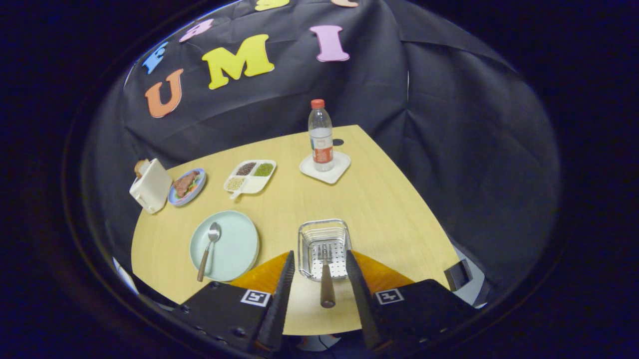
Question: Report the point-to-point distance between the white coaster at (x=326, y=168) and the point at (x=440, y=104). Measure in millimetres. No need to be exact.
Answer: 686

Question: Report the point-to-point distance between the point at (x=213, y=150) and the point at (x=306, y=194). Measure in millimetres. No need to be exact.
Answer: 722

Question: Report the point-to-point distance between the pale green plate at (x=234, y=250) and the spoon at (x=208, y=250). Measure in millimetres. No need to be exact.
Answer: 80

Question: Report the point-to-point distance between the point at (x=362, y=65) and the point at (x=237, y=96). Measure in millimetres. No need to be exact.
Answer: 658

